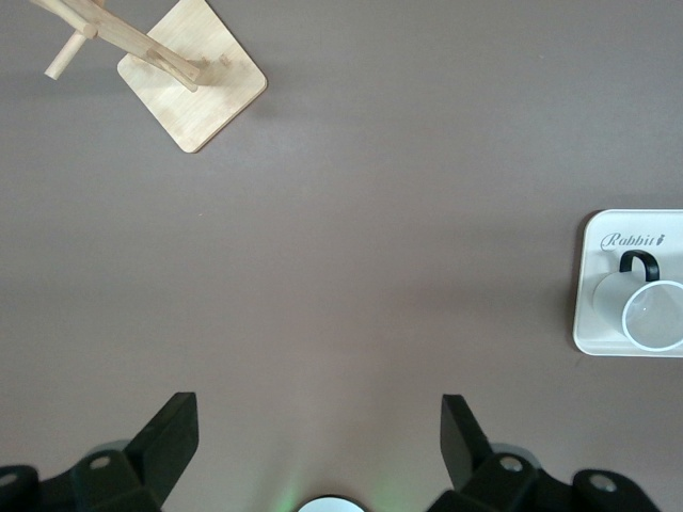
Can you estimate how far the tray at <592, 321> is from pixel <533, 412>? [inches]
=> 6.8
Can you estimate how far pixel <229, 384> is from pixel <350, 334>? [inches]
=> 8.7
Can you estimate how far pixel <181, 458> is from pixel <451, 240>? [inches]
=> 20.9
